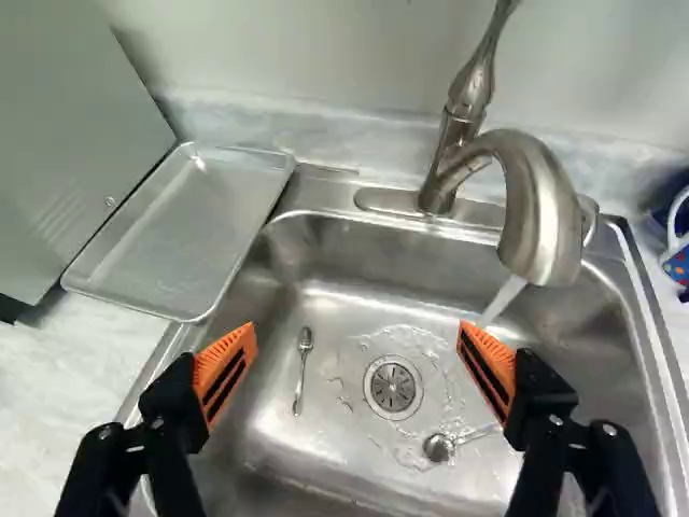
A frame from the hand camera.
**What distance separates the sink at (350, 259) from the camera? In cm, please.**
49.8cm.

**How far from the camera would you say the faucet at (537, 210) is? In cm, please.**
16.6cm.

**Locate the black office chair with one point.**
There isn't a black office chair in this view.

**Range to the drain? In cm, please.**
49.3cm.

